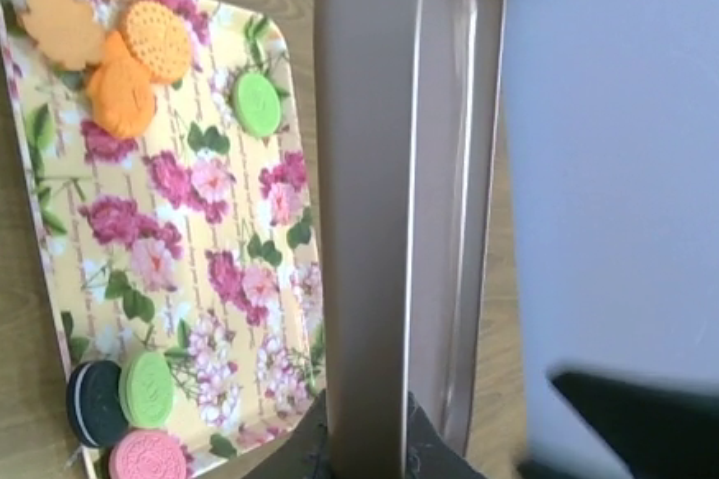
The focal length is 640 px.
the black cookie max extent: 44 mm
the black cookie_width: 27 mm
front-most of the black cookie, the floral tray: the black cookie
